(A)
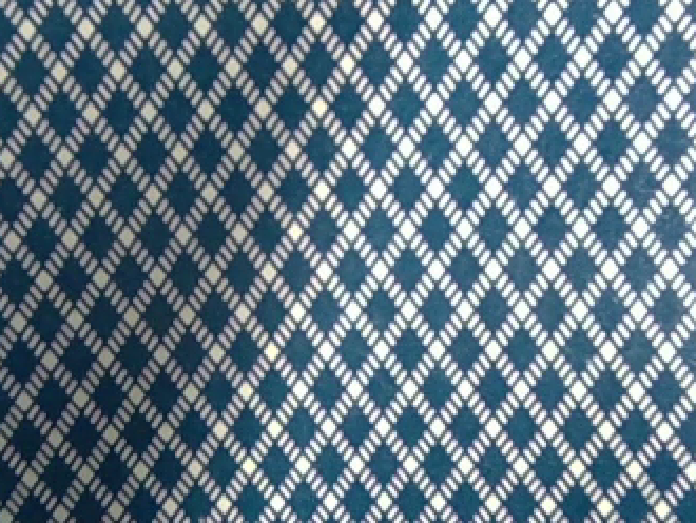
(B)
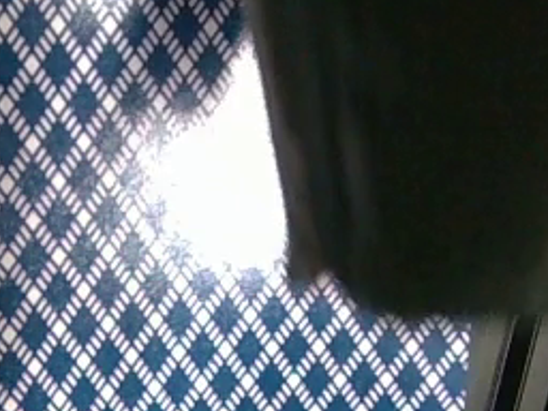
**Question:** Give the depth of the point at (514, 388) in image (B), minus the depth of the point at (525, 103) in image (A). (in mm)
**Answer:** 217 millimetres

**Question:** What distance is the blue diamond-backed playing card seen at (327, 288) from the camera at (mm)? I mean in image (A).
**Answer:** ~62 millimetres

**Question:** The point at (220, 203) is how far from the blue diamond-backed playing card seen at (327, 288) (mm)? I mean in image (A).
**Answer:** ~10 millimetres

